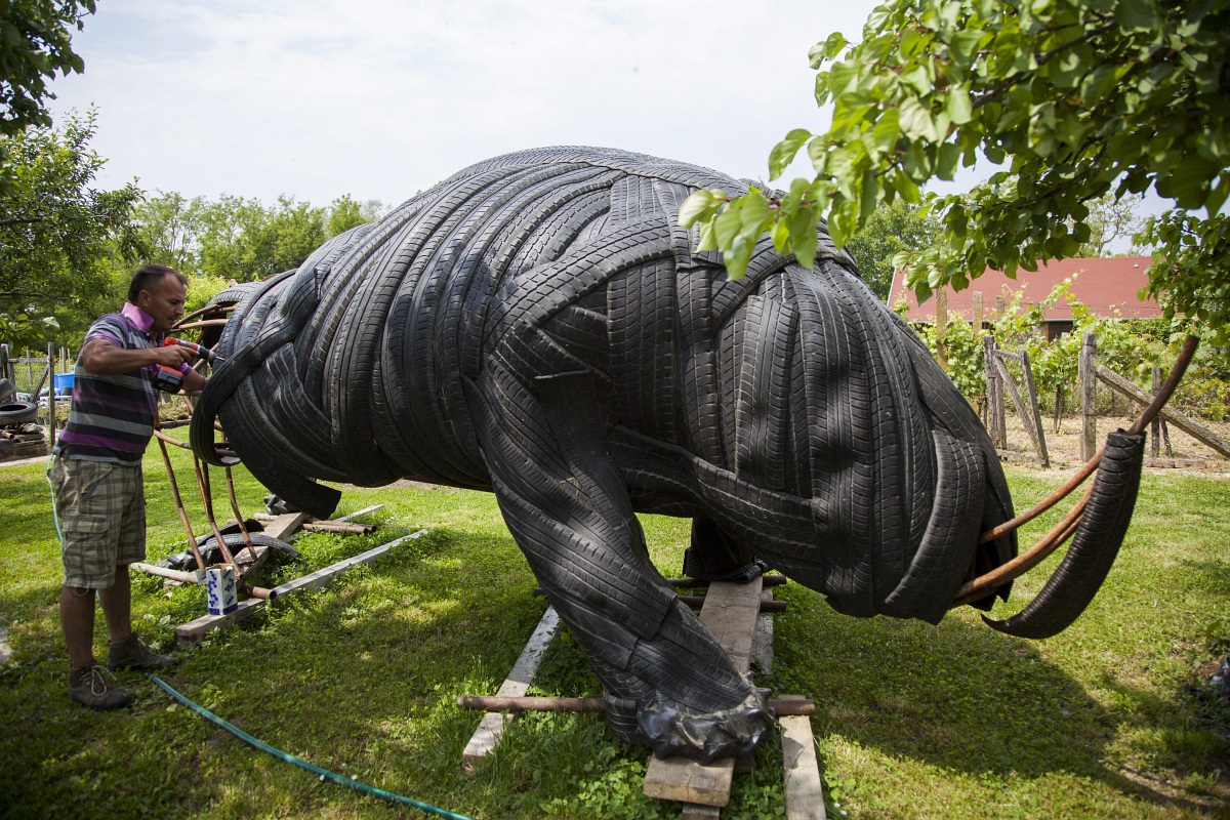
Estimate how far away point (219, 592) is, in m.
4.371
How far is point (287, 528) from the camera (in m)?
5.949
